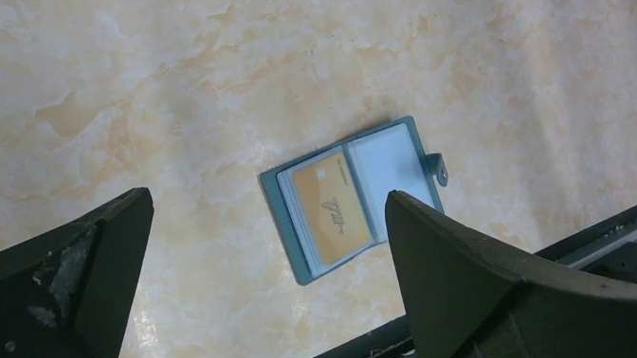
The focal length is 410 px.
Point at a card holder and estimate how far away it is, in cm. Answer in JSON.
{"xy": [388, 163], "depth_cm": 37.4}
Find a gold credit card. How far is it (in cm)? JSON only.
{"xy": [324, 182], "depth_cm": 35.6}
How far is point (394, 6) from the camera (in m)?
0.41
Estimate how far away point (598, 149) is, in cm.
52.4
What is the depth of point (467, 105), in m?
0.44
